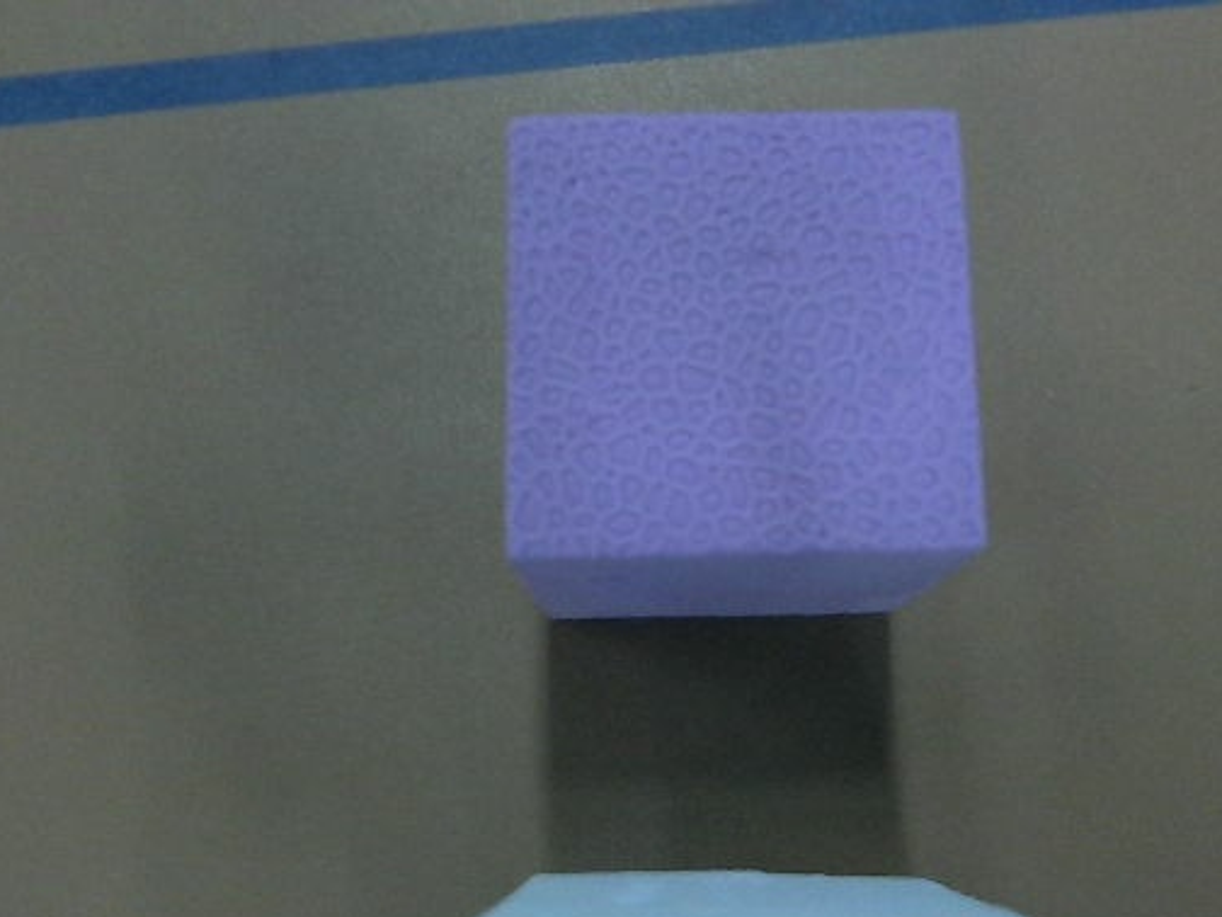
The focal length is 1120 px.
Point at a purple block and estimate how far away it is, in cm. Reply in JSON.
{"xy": [745, 365], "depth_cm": 14.3}
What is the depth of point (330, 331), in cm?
20.6
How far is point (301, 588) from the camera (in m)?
0.199
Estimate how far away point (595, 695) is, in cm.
19.7
